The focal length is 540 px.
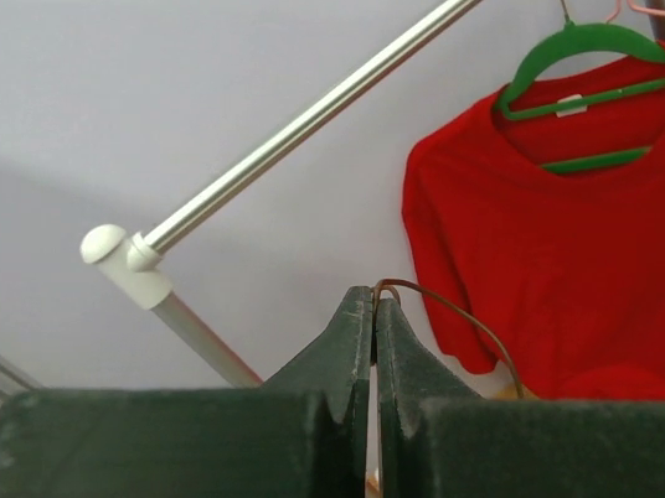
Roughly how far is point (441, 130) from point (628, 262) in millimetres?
240

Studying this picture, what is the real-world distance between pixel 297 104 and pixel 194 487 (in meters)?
0.550

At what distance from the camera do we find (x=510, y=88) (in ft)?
1.533

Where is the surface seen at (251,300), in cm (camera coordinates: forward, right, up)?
(64.9, -9.5, -6.1)

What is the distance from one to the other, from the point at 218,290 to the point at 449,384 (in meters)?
0.570

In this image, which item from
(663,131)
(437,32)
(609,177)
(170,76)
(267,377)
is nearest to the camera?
(437,32)

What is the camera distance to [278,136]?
37.1 centimetres

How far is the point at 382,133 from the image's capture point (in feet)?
1.920

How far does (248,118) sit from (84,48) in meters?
0.156

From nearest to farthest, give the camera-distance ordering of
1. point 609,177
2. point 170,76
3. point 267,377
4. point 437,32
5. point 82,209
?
1. point 437,32
2. point 609,177
3. point 170,76
4. point 82,209
5. point 267,377

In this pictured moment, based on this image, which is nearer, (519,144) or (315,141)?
(519,144)

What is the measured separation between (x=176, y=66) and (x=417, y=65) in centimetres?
24.2

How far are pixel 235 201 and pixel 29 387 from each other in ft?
0.997

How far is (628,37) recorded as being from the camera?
39.6 cm

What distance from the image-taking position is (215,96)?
1.760ft

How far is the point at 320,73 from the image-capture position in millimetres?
546

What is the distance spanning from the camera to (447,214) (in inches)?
23.16

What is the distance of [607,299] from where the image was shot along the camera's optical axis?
57.3cm

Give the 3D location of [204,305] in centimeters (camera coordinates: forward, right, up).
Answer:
(64.0, -14.8, -6.5)

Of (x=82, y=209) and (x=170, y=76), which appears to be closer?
(x=170, y=76)

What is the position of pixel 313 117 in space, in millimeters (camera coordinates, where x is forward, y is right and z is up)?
(372, -13, 92)

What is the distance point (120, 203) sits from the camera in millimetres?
563
